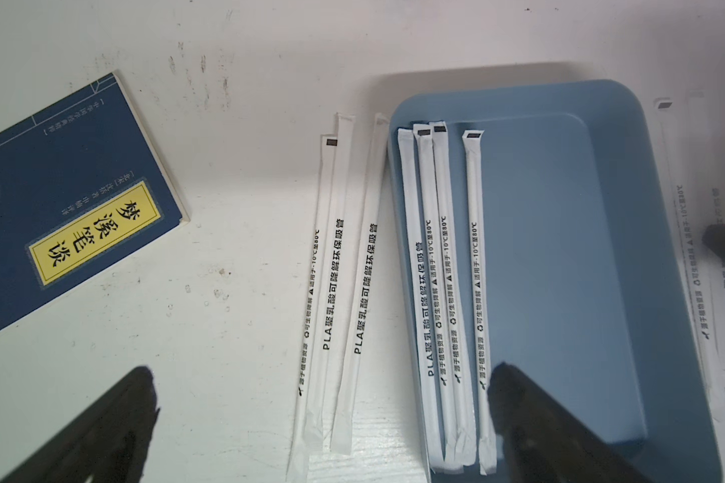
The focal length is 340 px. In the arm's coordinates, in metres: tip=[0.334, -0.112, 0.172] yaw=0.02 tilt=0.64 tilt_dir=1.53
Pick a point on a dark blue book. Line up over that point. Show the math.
Dark blue book: at (27, 214)
Going straight down, the gripper lands at: (322, 304)
Error right in the image ≈ -0.218 m
Error up in the image ≈ 0.061 m
Image right, in the arm's axes = (cos(yaw), sin(yaw)) = (cos(0.02), sin(0.02)) = (1.000, 0.020)
Image up, in the arm's axes = (-sin(yaw), cos(yaw)) = (-0.020, 1.000)
Move = error right × image right + error up × image up = -0.218 × (1.000, 0.020) + 0.061 × (-0.020, 1.000) = (-0.219, 0.057) m
Target = tip + move = (0.334, -0.112) + (-0.219, 0.057) = (0.115, -0.055) m
Distance to move = √((-0.219)² + 0.057²) = 0.226 m
Lined up already (within 0.02 m)? 0.226 ≥ 0.02, so no
